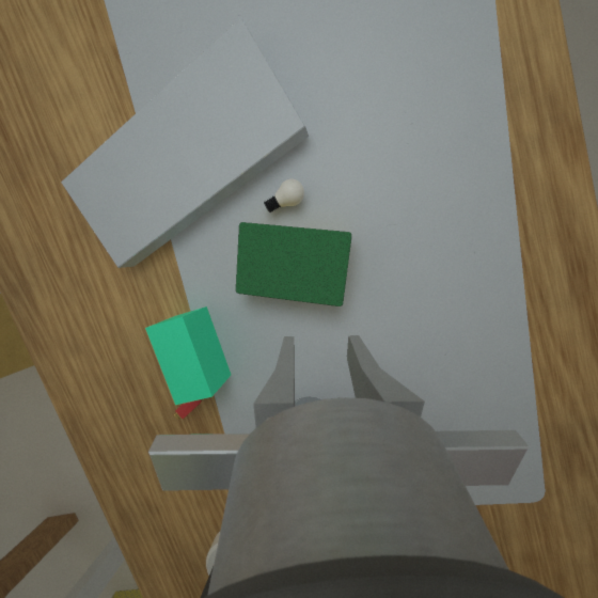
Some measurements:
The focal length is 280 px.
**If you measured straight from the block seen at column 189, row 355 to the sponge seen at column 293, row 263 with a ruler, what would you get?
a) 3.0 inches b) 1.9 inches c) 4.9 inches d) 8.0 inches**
c

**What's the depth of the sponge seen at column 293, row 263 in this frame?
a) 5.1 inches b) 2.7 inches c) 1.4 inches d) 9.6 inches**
d

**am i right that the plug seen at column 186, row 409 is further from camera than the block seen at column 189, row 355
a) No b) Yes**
b

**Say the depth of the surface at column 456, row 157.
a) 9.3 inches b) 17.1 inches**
a

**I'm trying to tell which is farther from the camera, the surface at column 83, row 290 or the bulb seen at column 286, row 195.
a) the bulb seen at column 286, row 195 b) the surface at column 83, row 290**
b

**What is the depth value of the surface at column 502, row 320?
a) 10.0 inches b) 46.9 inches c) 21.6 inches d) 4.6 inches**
a

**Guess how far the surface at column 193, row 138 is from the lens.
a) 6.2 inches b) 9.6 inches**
b

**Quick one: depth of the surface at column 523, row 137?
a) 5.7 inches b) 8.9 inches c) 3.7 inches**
b

